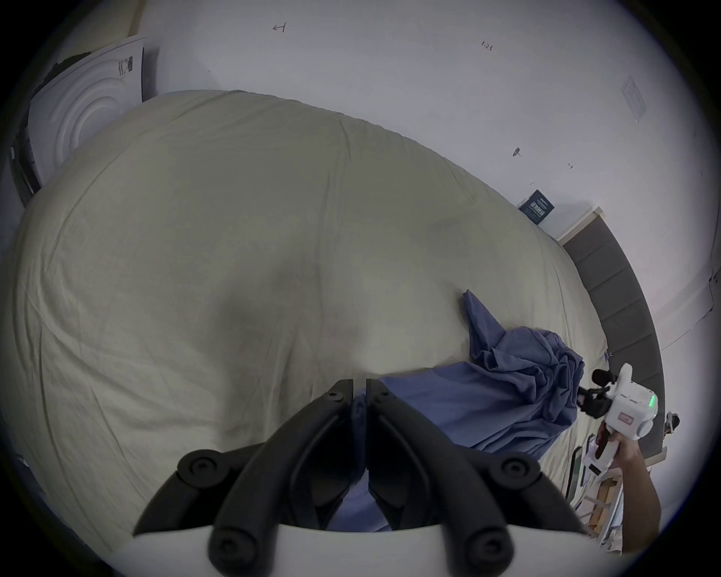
How far is point <175, 344> from me, looking through this camera (inches)? Number only.
5.1
Give the depth of point <368, 106> relative to the camera. Give it in inches. Number only.
22.0
From where this photo was taken, how far away is point <529, 303> (inches)? Number only.
13.4
How much more distant from the viewpoint is point <518, 334> than point <308, 287> (inches)? Number only.
2.8
Estimate depth: point <473, 411>. Give it in inches. Number only.
7.3
Point <518, 207> — depth (inches)? Number only.
30.8
Kindly provide the distance between point <529, 303> and point <473, 411>. Give it in inches. Number only.
11.2
